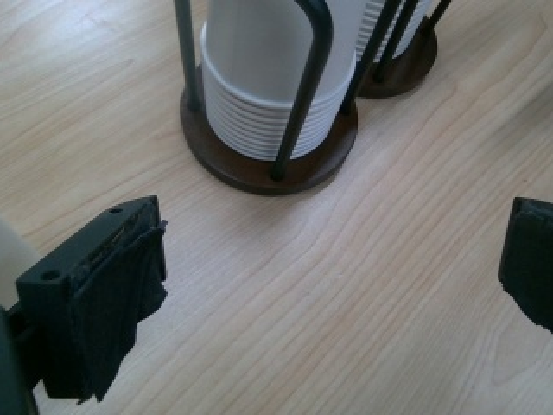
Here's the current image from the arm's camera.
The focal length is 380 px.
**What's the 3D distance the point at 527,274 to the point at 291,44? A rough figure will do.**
11 cm

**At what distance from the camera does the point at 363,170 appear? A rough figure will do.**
23 cm

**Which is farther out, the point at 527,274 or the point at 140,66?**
the point at 140,66

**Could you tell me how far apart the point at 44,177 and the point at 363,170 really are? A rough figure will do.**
18 cm

